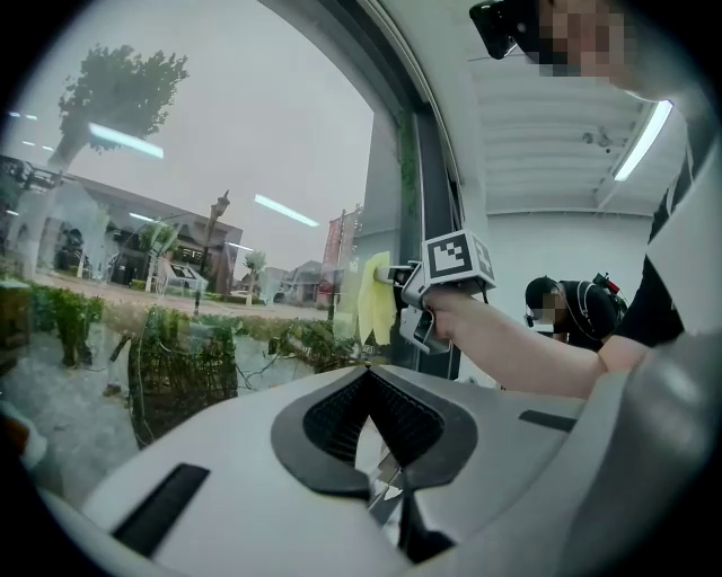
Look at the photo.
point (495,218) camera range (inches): 82.7
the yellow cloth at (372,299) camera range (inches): 12.7
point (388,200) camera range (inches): 26.9
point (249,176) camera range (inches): 11.9
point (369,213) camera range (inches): 23.9
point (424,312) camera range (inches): 9.0
